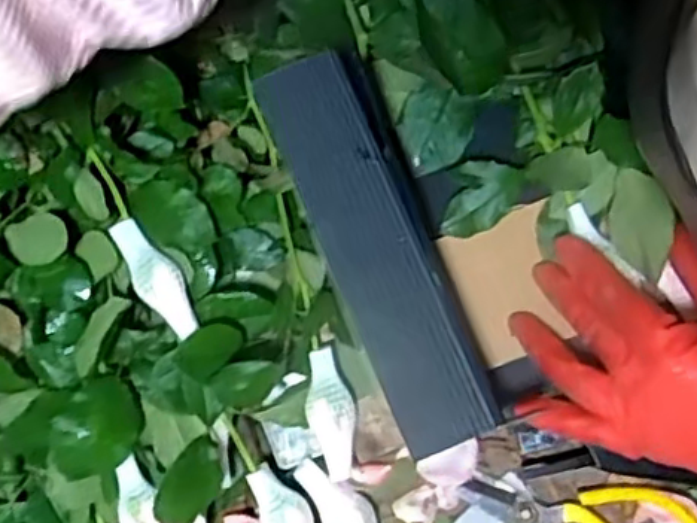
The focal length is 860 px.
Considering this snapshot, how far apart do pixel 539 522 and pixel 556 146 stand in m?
0.263

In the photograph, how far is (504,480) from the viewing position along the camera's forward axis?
0.589 meters

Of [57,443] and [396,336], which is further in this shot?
[57,443]

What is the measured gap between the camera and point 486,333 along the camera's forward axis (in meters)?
0.697

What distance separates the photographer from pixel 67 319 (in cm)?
54.2

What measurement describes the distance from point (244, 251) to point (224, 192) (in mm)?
43

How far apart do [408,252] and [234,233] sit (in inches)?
6.78

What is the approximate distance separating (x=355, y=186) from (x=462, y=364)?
0.341 ft

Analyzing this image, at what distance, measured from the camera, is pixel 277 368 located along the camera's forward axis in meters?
0.514

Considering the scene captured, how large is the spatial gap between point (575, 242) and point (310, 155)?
0.501 ft

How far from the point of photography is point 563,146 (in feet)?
1.582

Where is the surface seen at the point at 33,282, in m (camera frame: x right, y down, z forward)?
(-0.196, 0.013, 0.544)

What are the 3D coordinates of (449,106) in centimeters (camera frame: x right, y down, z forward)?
(6.0, -9.2, 50.9)

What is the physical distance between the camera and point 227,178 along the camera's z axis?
55.2 centimetres

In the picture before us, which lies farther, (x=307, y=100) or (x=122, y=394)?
(x=122, y=394)

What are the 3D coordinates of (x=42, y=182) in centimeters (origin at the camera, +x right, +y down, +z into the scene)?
(-19.9, -5.2, 56.8)

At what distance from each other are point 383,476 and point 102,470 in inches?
7.18

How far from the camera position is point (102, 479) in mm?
546

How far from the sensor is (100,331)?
1.699 ft

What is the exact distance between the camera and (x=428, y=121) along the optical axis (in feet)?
1.667

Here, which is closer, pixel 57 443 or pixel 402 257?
pixel 402 257
